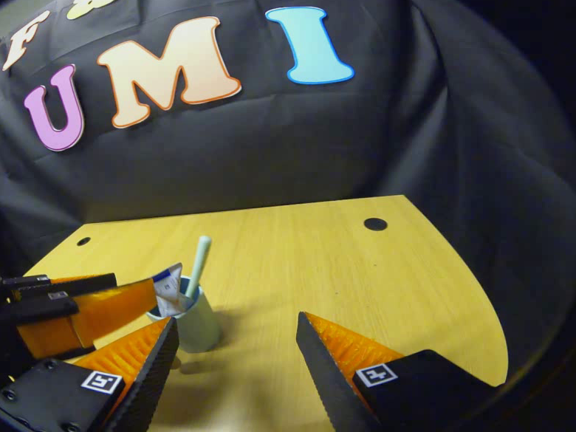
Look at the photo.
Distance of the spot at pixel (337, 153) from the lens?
Close to 23.5 inches.
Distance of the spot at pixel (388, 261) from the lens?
Close to 16.1 inches.
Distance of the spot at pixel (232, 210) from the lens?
Close to 26.0 inches.
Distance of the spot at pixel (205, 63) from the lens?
Close to 17.6 inches.
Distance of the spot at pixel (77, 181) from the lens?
Close to 20.6 inches.
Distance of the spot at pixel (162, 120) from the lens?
Close to 20.1 inches.
